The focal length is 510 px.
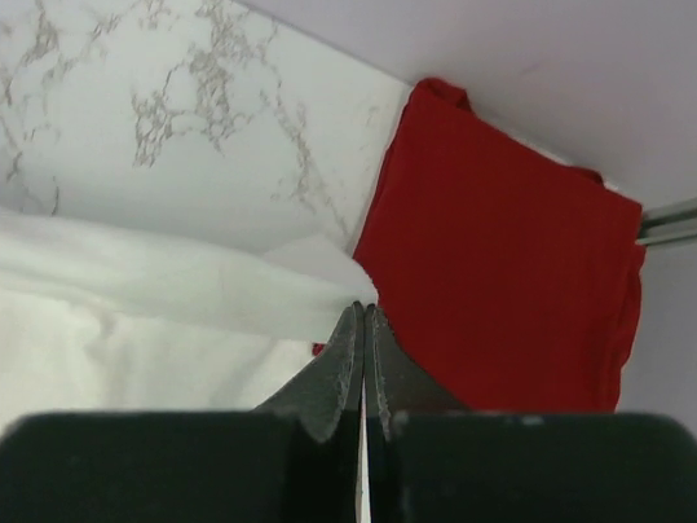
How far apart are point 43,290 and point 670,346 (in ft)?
1.543

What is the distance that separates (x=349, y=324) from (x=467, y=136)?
26.8 centimetres

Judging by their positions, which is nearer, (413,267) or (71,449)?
(71,449)

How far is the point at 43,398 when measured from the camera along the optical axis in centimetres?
29.5

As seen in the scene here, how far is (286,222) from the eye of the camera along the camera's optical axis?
13.74 inches

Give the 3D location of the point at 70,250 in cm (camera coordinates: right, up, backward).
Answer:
(-15.5, 0.6, -28.8)

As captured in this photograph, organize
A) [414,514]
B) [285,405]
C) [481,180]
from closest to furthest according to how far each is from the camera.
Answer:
[414,514]
[285,405]
[481,180]

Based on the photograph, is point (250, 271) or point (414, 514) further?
point (250, 271)

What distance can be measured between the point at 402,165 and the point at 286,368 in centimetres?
15.8

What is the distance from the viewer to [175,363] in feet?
1.034

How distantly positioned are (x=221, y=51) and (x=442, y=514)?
37.0 cm

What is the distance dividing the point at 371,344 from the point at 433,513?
0.081 metres

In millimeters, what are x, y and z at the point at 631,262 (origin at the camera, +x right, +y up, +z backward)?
(223, -1, -386)

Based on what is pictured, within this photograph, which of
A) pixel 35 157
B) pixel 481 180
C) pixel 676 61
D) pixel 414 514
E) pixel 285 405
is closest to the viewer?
pixel 414 514

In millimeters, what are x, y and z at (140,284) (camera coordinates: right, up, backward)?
(-123, -13, -305)

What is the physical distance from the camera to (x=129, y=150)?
325 mm

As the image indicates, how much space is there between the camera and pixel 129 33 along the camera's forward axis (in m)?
0.334

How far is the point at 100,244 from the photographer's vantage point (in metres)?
0.293

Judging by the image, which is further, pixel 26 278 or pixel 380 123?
pixel 380 123

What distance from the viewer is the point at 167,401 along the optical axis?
0.311 meters

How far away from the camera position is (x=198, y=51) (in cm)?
34.6

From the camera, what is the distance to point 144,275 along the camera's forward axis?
303mm

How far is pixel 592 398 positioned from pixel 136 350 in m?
0.313
